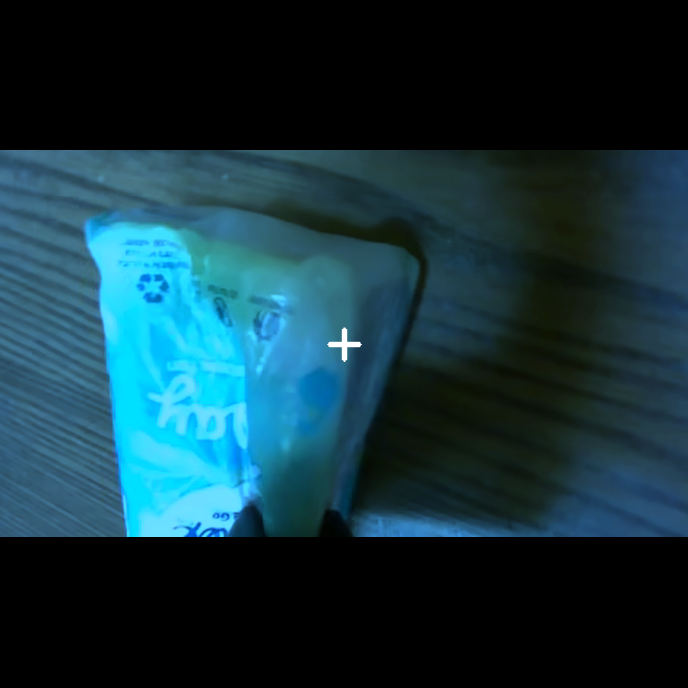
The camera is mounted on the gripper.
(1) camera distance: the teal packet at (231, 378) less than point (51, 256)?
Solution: Yes
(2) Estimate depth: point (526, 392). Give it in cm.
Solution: 8.4cm
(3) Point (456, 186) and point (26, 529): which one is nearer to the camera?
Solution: Point (456, 186)
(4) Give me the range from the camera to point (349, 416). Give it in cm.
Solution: 8.3cm
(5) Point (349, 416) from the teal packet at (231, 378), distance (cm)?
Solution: 2.2cm
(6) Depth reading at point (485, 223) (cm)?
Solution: 7.8cm
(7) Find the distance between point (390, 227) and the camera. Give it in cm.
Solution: 8.3cm
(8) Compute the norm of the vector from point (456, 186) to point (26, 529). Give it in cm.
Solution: 18.5cm
